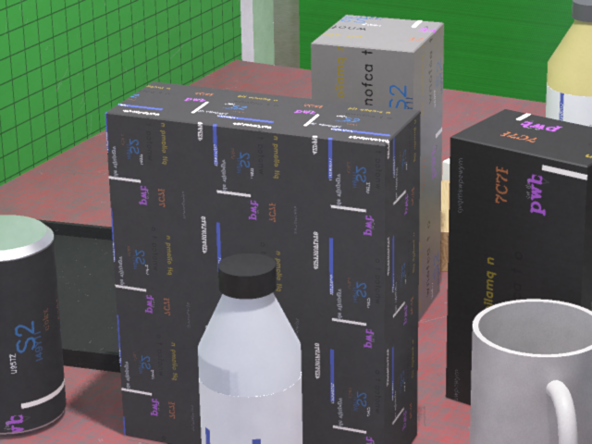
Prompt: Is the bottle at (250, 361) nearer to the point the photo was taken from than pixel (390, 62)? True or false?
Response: True

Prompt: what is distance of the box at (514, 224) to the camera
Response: Approximately 103.4 centimeters

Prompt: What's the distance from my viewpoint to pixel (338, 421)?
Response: Approximately 100.8 centimeters

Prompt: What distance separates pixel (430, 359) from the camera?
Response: Approximately 115.9 centimeters

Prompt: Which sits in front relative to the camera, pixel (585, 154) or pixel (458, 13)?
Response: Pixel (585, 154)

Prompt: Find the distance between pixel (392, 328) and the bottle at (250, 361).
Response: Approximately 11.2 centimeters

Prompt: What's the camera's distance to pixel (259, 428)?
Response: Approximately 92.2 centimeters

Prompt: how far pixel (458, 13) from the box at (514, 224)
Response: Approximately 232.5 centimeters

